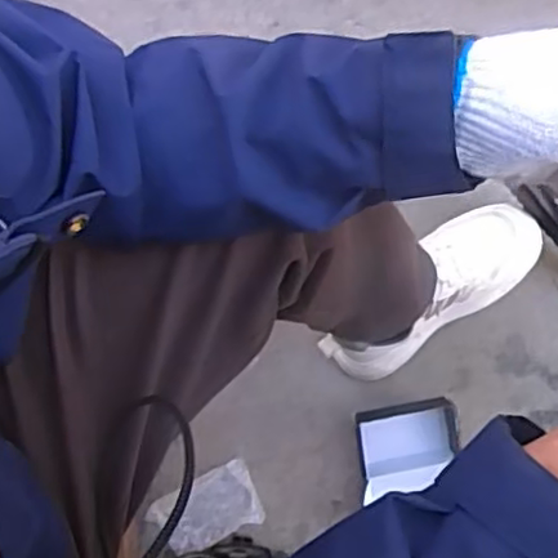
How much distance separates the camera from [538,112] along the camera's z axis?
1.131 ft

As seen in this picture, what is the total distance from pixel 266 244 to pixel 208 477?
51.5 cm

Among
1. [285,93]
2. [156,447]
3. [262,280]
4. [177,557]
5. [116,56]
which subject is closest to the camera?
[285,93]

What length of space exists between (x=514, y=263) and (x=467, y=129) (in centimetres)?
54.9

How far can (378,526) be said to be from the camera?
1.229ft

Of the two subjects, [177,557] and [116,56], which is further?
[177,557]

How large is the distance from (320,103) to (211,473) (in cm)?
64.3

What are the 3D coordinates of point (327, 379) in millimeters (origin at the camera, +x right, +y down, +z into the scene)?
(61, 125, 975)

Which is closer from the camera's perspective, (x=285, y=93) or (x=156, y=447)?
(x=285, y=93)

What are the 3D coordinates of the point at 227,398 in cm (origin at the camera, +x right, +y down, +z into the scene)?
(-6.4, 15.0, 98.0)

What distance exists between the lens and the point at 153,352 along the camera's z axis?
1.730 ft

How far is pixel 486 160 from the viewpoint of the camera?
1.265 feet

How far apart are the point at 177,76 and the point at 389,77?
0.123m

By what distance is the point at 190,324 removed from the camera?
522 mm

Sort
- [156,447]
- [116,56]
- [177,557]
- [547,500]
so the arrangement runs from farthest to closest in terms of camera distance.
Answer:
1. [177,557]
2. [156,447]
3. [116,56]
4. [547,500]

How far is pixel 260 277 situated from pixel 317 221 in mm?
97

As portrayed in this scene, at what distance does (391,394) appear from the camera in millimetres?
973

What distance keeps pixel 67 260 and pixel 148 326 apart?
6.8cm

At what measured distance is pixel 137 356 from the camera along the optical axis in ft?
1.736

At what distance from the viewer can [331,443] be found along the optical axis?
955 mm

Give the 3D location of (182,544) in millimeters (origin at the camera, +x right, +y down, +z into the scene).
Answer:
(-111, 305, 902)

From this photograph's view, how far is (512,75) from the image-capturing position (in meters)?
0.357
